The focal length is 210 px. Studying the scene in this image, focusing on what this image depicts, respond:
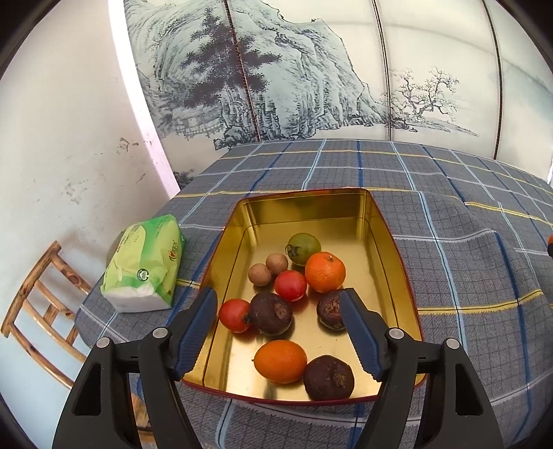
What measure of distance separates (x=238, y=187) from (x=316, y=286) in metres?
0.308

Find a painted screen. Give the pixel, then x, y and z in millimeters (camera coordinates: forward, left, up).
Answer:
(294, 86), at (599, -58, 504)

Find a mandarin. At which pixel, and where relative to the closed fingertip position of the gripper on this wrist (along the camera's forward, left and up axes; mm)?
[325, 272], offset (58, -44, -1)

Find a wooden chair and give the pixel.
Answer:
(27, 278)

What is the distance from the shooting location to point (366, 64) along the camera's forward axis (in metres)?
0.485

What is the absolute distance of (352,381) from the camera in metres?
0.120

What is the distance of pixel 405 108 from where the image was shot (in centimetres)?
54.4

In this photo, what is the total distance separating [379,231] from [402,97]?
25.09 inches

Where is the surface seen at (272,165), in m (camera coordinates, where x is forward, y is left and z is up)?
(0.497, 0.011, 0.165)

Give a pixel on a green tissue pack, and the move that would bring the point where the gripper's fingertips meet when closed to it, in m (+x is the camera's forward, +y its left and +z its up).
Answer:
(145, 263), offset (0.087, 0.157, 0.000)

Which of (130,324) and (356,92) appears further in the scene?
(356,92)

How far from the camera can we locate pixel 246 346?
0.579ft

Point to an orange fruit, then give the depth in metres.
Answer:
(281,361), 0.133 metres

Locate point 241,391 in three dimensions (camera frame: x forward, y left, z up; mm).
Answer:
(143, 30, -135)

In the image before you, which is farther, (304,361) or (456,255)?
(456,255)

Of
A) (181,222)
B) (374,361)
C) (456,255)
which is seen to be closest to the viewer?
(374,361)

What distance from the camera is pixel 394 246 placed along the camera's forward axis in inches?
6.85

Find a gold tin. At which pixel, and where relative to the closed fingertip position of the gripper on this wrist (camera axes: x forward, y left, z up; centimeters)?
(387, 241), offset (6.4, -11.2, 2.6)

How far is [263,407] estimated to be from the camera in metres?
0.130

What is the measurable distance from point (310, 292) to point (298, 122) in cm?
66.5

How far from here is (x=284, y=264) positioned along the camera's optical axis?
0.226m

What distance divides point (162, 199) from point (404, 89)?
1.196m

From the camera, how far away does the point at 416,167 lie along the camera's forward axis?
389mm
